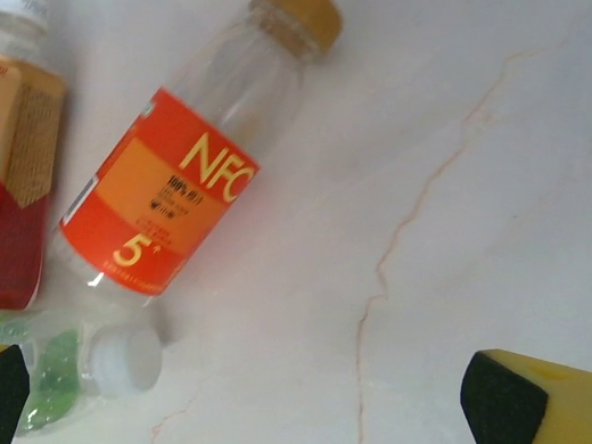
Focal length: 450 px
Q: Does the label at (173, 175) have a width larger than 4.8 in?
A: no
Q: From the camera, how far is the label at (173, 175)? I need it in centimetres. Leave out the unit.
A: 17.9
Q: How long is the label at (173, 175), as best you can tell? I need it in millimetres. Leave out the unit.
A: 74
